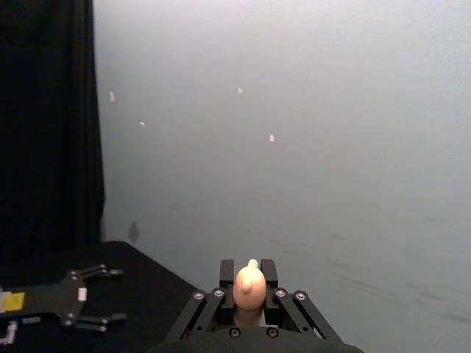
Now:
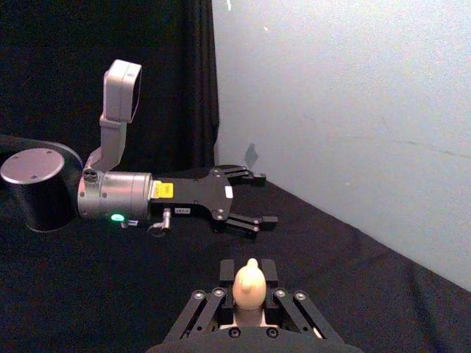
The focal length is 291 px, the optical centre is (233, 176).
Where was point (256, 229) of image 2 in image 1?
[103, 328]
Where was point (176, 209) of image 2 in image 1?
[24, 320]
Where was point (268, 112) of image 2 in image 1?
[147, 194]
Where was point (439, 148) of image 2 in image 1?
[264, 236]
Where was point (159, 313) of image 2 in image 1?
out of view
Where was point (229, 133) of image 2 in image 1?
[114, 210]
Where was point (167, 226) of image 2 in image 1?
[10, 341]
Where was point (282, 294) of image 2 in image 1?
on the gripper
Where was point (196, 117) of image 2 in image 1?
[79, 195]
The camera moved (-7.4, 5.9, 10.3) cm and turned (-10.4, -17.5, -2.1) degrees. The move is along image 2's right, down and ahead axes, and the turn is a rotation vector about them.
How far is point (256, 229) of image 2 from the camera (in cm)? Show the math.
In image 1: (103, 328)
Lens distortion: small
Without the rotation = (103, 328) rotated by (10.4, 17.5, 2.1) degrees = (201, 254)
Disparity in x = 201 - 256 = -55 px
Pixels from centre = 201 - 233 = -32 px
Depth = (focal length * move right - pixels from centre * move ahead) / disparity = (291 * (-7.4) - (-32) * 10.3) / (-55) = (-2153.4 - (-329.6)) / (-55) = -1823.8 / (-55) = 33.2 cm
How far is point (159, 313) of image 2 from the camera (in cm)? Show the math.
In image 1: out of view, so can't triangulate
Depth: about 35.7 cm
